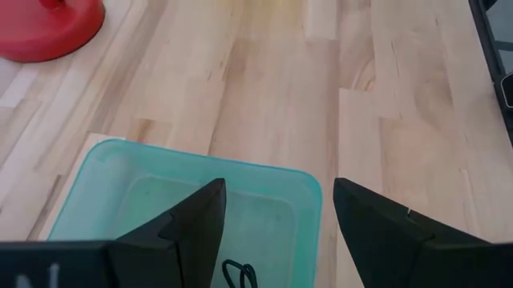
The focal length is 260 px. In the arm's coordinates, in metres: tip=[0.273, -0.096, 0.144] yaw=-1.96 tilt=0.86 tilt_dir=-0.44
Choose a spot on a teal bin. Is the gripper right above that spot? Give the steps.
Teal bin: at (160, 184)
Going straight down, the gripper lands at: (261, 245)
Gap right in the picture ≈ -0.102 m
Gap up in the picture ≈ 0.058 m
Picture right, in the arm's axes = (cos(yaw), sin(yaw)) = (cos(-1.96), sin(-1.96)) = (-0.379, -0.925)
Picture up, in the arm's axes = (-sin(yaw), cos(yaw)) = (0.925, -0.379)
Move = gap right · picture right + gap up · picture up = -0.102 · (-0.379, -0.925) + 0.058 · (0.925, -0.379) = (0.092, 0.072) m
Goal = tip + move = (0.273, -0.096) + (0.092, 0.072) = (0.365, -0.024) m
Length of the move = √(0.092² + 0.072²) = 0.117 m
Lined up (within 0.02 m)? 0.117 ≥ 0.02, so no
